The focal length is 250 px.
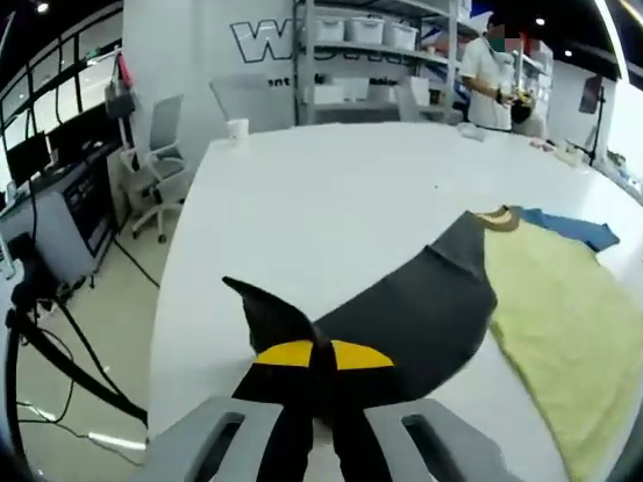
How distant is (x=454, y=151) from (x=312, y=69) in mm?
1472

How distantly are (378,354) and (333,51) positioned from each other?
2.767 metres

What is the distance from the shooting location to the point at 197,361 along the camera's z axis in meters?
0.188

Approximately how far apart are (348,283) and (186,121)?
237.4cm

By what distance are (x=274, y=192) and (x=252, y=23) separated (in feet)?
7.770

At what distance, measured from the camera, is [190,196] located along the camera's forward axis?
0.443 metres

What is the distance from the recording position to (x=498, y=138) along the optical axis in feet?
3.141

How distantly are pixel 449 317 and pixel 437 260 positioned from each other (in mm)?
87

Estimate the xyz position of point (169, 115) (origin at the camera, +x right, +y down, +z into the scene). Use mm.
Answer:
(-1187, -949, 1460)

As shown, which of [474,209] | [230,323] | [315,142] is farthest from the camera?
[315,142]

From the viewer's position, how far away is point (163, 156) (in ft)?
5.369

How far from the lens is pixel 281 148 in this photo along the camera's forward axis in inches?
26.06

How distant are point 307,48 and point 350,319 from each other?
196.8 centimetres

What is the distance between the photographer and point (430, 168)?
1.750 ft

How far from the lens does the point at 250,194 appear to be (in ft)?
1.428

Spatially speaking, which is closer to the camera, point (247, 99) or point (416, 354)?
point (416, 354)

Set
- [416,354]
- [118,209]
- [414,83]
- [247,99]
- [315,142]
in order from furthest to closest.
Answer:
[414,83], [118,209], [247,99], [315,142], [416,354]

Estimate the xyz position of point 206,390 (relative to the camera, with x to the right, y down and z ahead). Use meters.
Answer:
(-0.099, 0.129, 0.167)

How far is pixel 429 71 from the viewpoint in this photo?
2.335 metres

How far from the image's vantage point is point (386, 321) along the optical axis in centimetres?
22.3

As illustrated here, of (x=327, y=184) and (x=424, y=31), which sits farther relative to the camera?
(x=424, y=31)

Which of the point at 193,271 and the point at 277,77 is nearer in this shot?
the point at 193,271

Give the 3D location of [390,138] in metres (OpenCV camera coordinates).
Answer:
(0.226, -0.336, 0.745)
